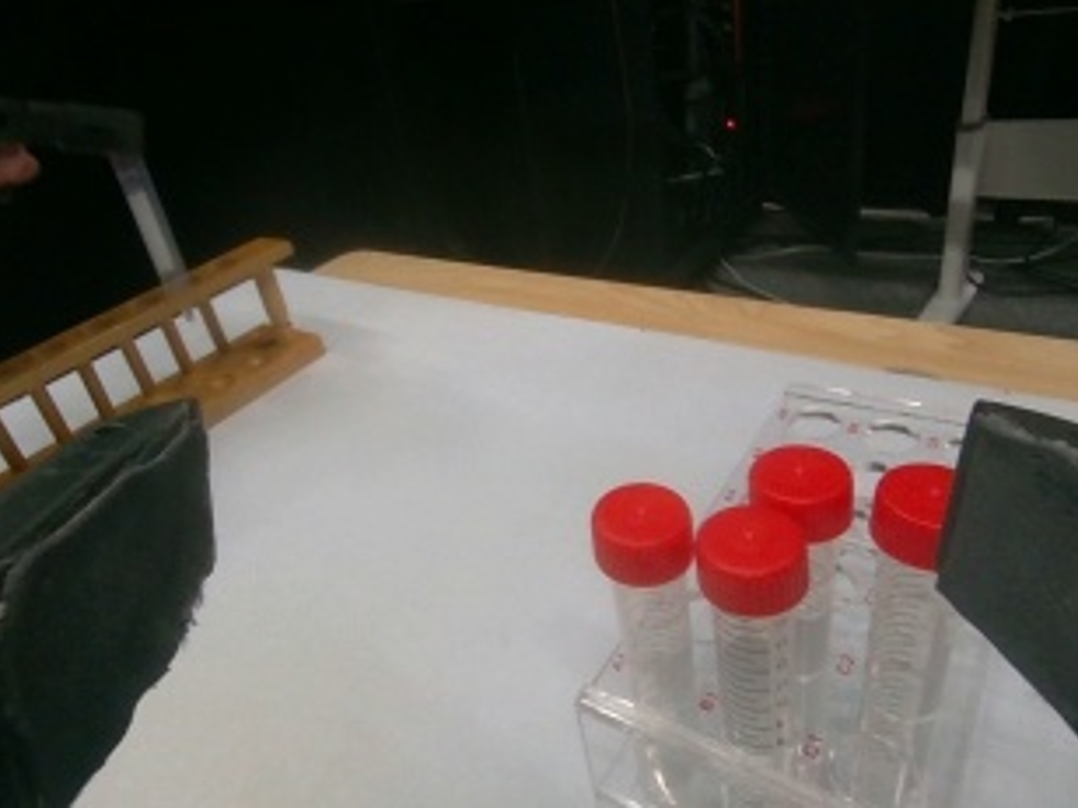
Q: If a hook dragged the wooden tube rack at <253, 362> horizontally until it reached the nearer side edge of the picture, would it move right or left?
A: left
Q: After spinning the image half a turn, is the small red cap at <750, 540> on the right-hand side?
A: no
